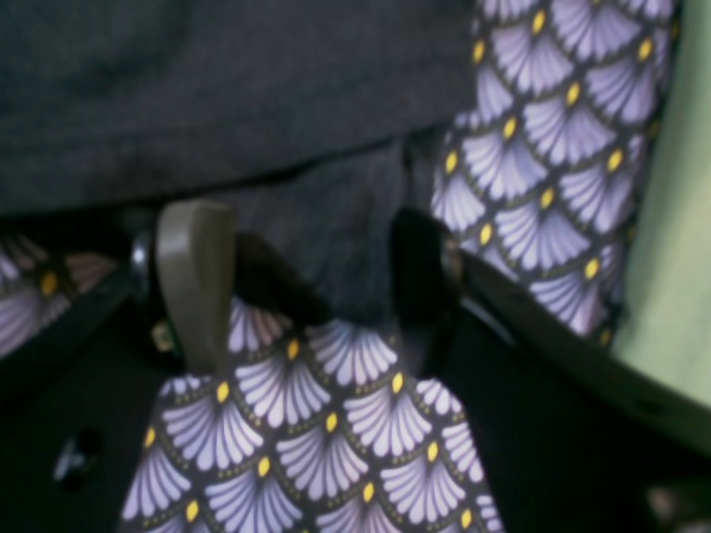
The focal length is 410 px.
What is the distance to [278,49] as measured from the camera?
0.128 metres

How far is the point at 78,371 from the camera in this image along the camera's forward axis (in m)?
0.059

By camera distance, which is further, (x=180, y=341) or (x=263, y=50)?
(x=263, y=50)

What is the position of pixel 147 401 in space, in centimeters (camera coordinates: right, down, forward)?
(-4.4, 2.9, 8.2)

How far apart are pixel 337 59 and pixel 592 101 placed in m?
0.098

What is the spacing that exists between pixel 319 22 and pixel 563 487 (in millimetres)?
138

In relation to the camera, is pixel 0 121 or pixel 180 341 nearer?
pixel 180 341

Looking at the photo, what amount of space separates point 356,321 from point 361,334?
11 mm

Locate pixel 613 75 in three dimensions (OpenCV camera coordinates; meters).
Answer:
(0.096, -0.071, 0.162)

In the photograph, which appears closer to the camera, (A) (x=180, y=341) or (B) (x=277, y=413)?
(A) (x=180, y=341)

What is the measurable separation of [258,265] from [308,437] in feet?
0.209

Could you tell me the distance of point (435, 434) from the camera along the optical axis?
0.486ft

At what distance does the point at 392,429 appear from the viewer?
0.144m

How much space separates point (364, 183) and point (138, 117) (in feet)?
0.234

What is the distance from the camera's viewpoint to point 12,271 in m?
0.108

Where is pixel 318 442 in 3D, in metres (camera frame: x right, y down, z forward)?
(-0.013, 0.060, 0.138)

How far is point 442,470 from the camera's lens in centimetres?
14.9

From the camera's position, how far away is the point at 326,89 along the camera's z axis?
130mm

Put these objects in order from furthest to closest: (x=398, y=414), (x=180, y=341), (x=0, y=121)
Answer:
(x=398, y=414) > (x=0, y=121) > (x=180, y=341)

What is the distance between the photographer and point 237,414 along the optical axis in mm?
129

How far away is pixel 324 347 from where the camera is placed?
138mm

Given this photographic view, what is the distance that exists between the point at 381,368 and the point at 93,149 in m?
0.114

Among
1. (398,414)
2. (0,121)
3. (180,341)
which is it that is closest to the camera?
(180,341)
